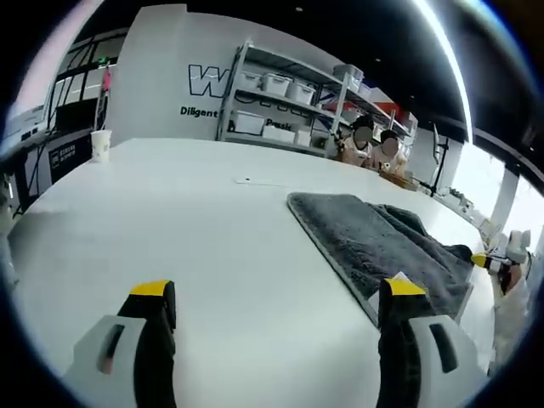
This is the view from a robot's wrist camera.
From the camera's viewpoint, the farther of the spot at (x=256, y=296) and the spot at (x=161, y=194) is the spot at (x=161, y=194).
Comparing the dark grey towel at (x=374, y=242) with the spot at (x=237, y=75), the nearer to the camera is the dark grey towel at (x=374, y=242).
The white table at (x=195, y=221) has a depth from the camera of 21.3 cm.
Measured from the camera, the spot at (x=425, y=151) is 391.8 cm away.
